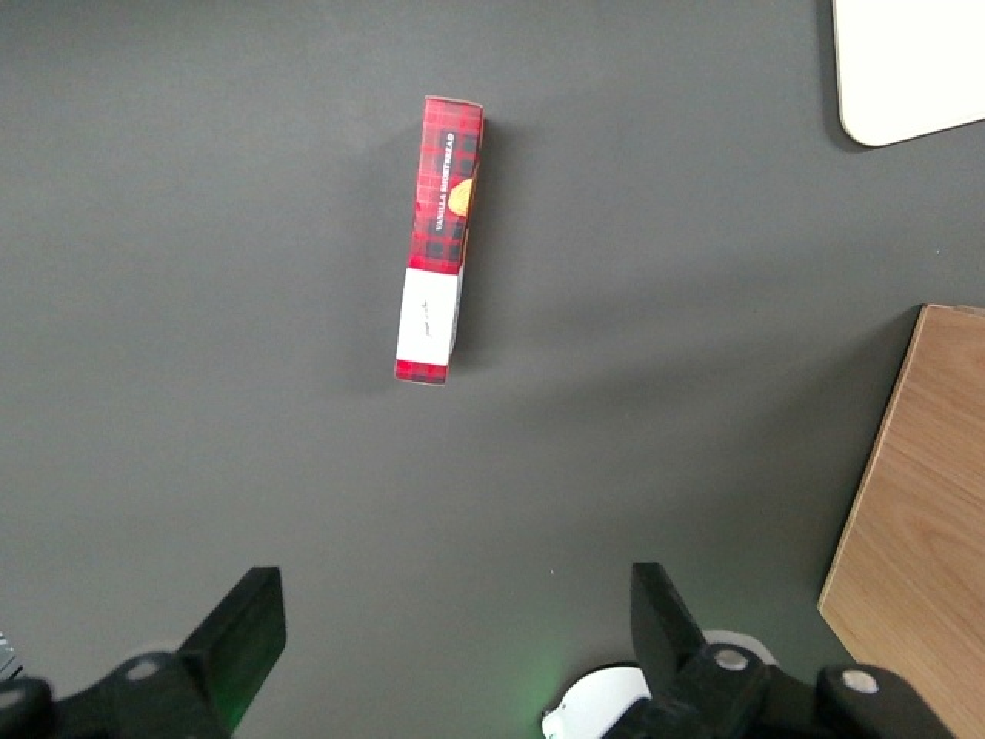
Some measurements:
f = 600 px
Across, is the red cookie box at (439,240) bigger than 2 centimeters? Yes.
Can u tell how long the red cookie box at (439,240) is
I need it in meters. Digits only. 0.210
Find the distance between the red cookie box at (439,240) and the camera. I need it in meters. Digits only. 0.445
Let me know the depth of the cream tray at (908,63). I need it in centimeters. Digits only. 49.4
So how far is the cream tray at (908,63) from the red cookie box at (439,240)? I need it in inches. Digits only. 16.5
